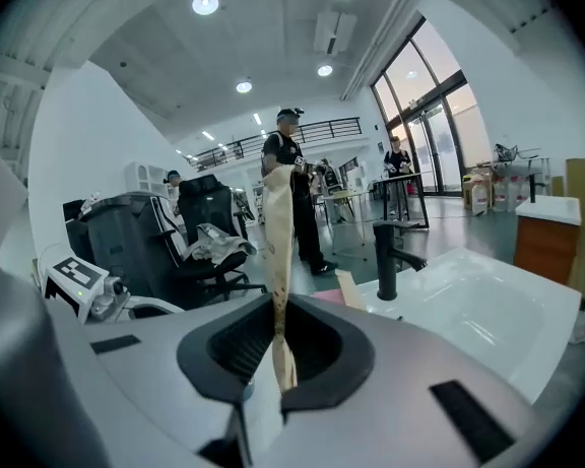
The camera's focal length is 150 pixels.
From the lens, the point at x=201, y=131 is about 4.42 m away.
Measured point to point, the point at x=252, y=122 and the point at x=258, y=280 are 5.65 m apart.
As the crow flies, the point at x=201, y=131 to the point at x=168, y=229 is 5.63 m.
Measured from the camera, the point at x=187, y=118 is 3.97 m away.
The z-distance from the camera to the point at x=335, y=94 is 4.42 m.
